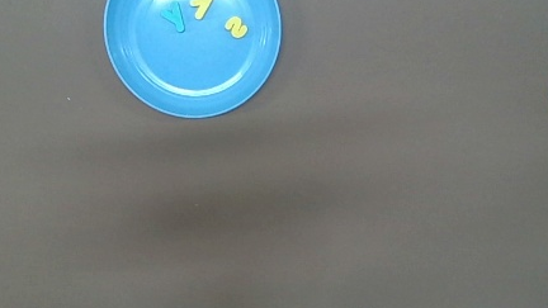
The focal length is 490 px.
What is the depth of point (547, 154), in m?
0.616
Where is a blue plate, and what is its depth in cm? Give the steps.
Location: (193, 32)
Opposite edges: (105, 27), (280, 27)
Apparent size = 280 - 105 = 175 px
True size ≈ 19.6 cm
Depth = focal length · true size / apparent size = 490 · 19.6 / 175 = 54.9 cm
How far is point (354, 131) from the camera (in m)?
0.603
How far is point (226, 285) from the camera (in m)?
0.649
